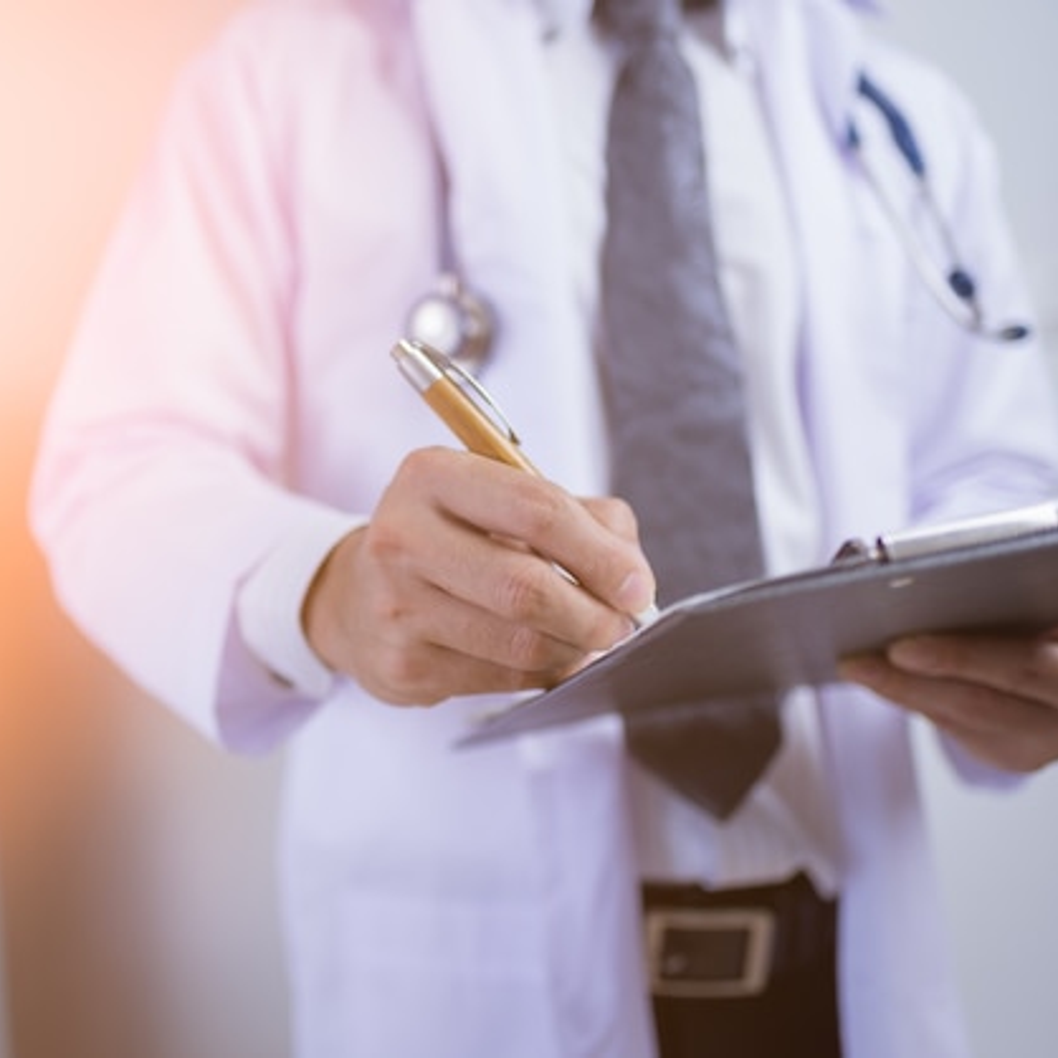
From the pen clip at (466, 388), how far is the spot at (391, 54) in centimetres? 28.5
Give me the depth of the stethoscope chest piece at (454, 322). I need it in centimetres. 71.2
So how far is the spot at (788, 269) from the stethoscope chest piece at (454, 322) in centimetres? 17.7
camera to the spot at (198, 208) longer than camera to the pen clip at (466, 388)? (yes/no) yes
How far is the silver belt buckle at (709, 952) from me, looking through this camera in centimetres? 74.5
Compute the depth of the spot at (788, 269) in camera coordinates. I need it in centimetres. 76.8
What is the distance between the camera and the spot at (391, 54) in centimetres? 77.2
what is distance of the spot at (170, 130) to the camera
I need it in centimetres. 77.1
